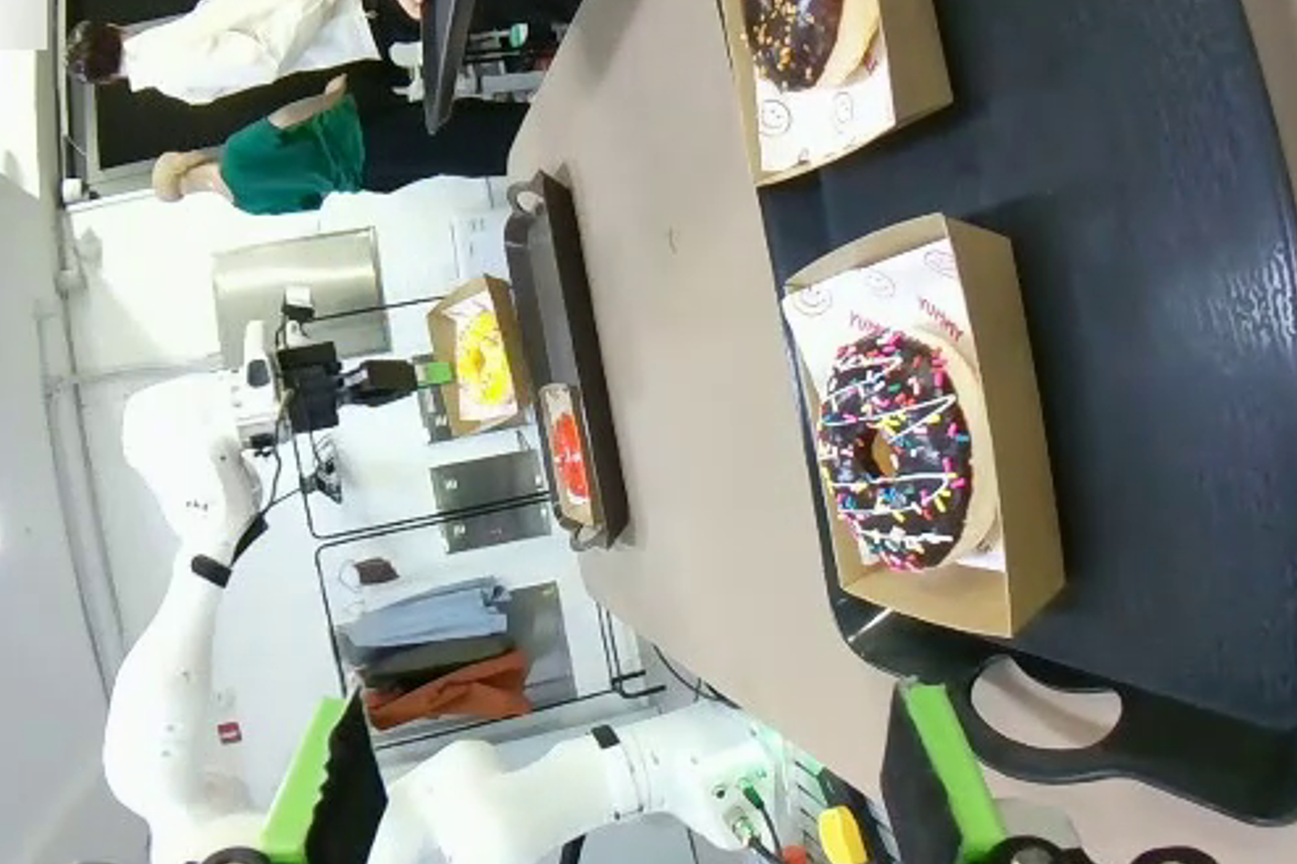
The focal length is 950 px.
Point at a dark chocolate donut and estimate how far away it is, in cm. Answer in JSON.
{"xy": [888, 397], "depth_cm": 34.1}
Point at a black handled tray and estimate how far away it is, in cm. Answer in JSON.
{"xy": [1106, 137], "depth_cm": 25.2}
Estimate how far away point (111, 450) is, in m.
4.163
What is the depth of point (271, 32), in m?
2.091
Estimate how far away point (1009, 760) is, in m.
0.306
